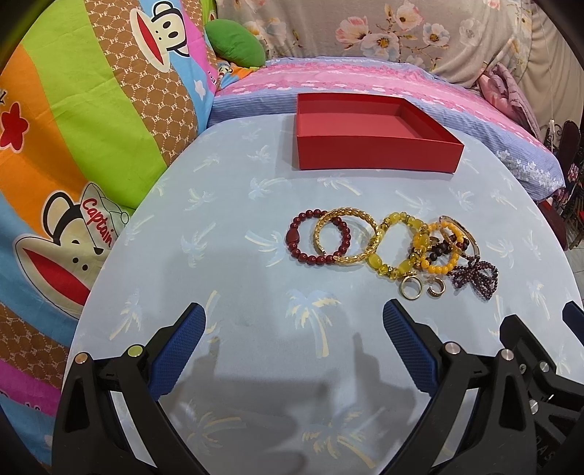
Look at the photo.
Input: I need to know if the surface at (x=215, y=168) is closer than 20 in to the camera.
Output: yes
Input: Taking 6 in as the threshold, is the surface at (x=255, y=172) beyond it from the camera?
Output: yes
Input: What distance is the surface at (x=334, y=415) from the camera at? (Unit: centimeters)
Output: The depth is 11.0 cm.
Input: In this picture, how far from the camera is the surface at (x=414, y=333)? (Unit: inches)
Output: About 3.0 in.
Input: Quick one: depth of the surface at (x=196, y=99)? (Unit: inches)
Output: I'd say 15.6 in.
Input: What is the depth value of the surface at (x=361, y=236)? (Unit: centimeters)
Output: Its depth is about 20.5 cm.
